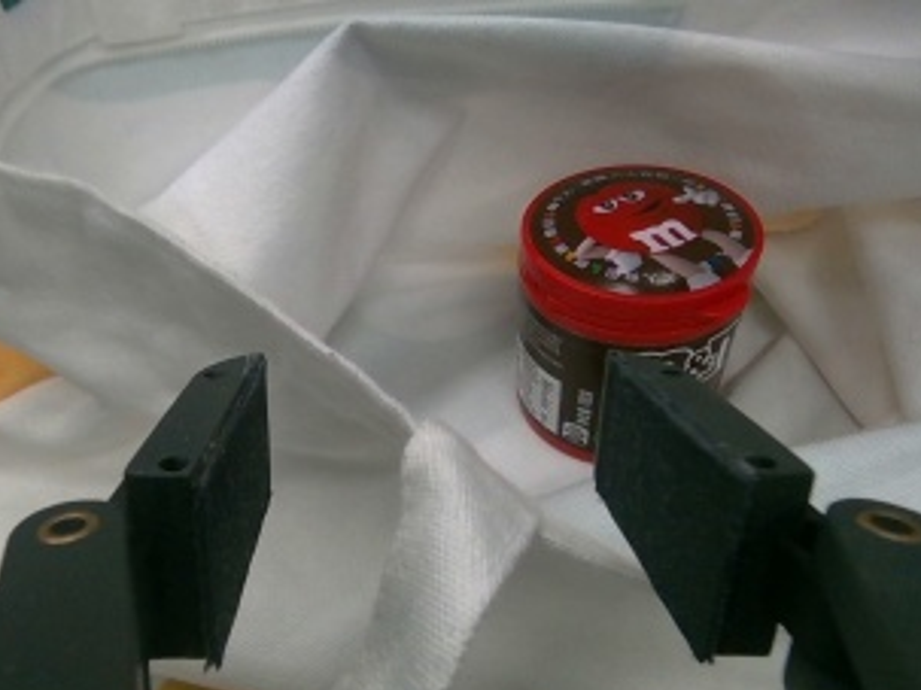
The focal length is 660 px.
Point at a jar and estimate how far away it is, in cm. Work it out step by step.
Pixel: (636, 305)
Endpoints: (531, 311), (741, 315)
Span in the image = sqrt((741 - 531)**2 + (315 - 311)**2) = 210 px
Physical span ~ 5.4 cm
Depth = focal length * physical span / span in the image = 660 * 5.4 / 210 = 17.0 cm
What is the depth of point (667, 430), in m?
0.080
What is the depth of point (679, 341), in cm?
17.3
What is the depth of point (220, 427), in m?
0.080
